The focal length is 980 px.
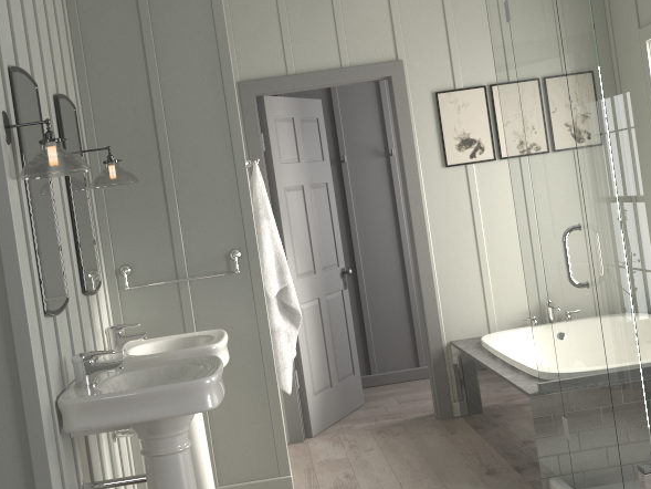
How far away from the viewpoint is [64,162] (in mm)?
3064

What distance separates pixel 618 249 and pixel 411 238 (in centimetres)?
285

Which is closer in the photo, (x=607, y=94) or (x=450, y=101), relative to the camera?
(x=607, y=94)

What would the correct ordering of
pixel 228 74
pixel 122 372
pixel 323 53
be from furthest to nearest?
pixel 323 53 → pixel 228 74 → pixel 122 372

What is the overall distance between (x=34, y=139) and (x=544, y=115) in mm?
1882

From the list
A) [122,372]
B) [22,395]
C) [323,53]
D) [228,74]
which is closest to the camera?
[22,395]

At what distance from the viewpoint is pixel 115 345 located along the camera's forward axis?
14.0 ft

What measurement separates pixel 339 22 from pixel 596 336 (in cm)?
303

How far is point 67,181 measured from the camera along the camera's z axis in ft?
13.3

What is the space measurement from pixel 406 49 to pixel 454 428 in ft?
7.47

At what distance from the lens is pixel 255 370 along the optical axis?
192 inches

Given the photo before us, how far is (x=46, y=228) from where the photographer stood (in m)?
3.47

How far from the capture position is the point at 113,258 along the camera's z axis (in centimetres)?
479

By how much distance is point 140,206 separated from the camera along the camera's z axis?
4.81 m

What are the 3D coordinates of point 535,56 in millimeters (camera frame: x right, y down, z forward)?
(793, -708, 3684)

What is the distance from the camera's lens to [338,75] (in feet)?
19.2

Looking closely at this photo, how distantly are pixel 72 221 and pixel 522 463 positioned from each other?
2346mm

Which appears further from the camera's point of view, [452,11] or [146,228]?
[452,11]

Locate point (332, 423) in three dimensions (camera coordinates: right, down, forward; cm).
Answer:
(4, 113, 624)

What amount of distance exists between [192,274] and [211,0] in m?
1.36

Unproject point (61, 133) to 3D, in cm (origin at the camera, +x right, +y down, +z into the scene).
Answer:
(-110, -46, 403)

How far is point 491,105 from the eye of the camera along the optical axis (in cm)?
596

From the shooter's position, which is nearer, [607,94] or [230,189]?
[607,94]
